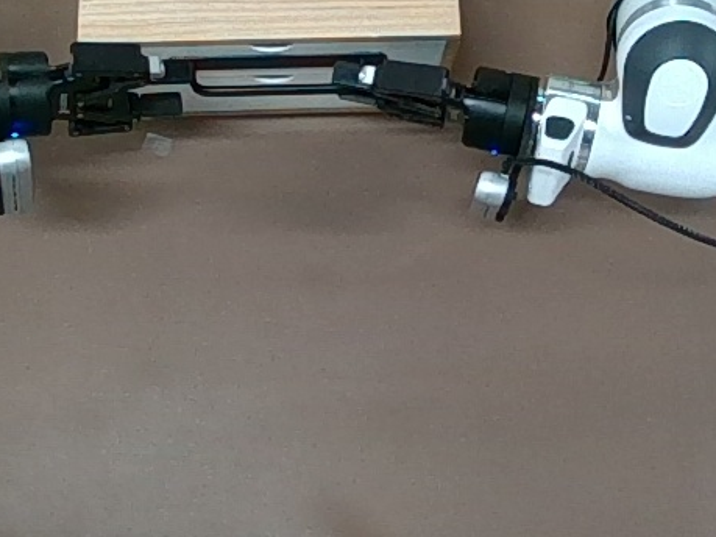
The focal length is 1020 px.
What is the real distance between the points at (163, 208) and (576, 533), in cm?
52.6
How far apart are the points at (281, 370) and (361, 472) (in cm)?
12.5
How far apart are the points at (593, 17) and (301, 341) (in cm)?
49.3
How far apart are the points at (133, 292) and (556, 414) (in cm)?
44.8
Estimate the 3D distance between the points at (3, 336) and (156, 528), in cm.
24.7
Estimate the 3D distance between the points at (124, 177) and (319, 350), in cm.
28.0
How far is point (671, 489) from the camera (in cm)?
99.6
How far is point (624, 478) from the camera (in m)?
0.998
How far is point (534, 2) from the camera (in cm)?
116.7
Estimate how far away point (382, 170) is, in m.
1.103
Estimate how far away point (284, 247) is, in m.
1.077
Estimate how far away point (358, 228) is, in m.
1.082
